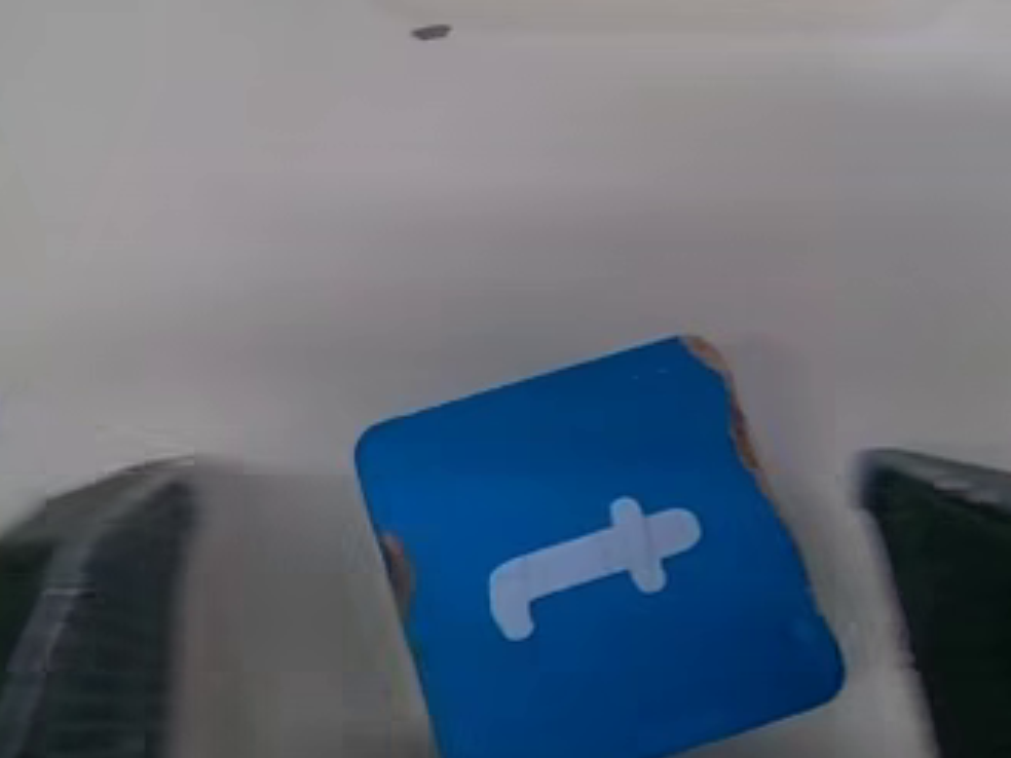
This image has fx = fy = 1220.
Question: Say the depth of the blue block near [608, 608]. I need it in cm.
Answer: Approximately 9.1 centimetres.

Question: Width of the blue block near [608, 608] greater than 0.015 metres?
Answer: Yes

